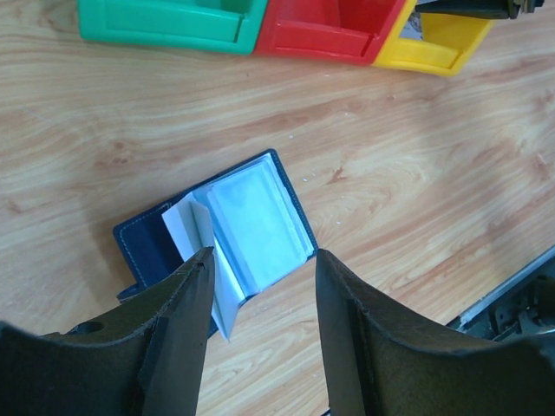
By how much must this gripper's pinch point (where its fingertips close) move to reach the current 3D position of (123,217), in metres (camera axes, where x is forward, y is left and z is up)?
(0.118, 0.106, 0.012)

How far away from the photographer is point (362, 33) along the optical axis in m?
0.32

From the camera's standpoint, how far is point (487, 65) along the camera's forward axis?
48.0 cm

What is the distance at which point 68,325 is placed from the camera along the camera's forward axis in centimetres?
24.7

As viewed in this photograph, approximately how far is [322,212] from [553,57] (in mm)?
478

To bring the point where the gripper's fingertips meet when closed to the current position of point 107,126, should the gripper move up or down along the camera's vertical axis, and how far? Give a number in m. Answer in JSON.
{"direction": "up", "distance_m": 0.077}

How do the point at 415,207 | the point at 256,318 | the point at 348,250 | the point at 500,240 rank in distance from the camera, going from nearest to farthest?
1. the point at 256,318
2. the point at 348,250
3. the point at 415,207
4. the point at 500,240

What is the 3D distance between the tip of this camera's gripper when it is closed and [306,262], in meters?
0.20

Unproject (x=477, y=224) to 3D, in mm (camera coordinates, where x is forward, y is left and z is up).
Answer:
(462, -244, -21)

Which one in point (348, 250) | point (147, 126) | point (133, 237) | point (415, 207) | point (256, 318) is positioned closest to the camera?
point (133, 237)

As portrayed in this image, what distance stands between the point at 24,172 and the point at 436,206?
39.3cm

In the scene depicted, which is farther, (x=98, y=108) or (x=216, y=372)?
(x=216, y=372)

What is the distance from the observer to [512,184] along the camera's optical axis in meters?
0.50

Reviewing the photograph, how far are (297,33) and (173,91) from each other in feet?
0.35

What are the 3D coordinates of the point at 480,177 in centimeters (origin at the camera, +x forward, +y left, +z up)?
(46.7, -25.0, 3.8)

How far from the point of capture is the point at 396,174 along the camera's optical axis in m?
0.40

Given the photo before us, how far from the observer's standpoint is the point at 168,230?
257 millimetres

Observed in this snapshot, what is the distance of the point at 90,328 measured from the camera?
0.07 metres

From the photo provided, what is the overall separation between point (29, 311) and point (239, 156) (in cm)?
18.6

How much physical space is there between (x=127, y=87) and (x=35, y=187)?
0.311 ft

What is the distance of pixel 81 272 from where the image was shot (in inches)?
9.93

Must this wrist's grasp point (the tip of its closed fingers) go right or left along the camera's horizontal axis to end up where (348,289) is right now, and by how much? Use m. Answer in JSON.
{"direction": "right", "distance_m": 0.024}

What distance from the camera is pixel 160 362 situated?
2.78 inches

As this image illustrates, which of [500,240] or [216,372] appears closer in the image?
[216,372]

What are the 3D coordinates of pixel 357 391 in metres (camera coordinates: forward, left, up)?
(0.079, -0.017, -0.039)

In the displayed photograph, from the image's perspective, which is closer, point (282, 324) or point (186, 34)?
point (186, 34)

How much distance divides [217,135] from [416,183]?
0.23m
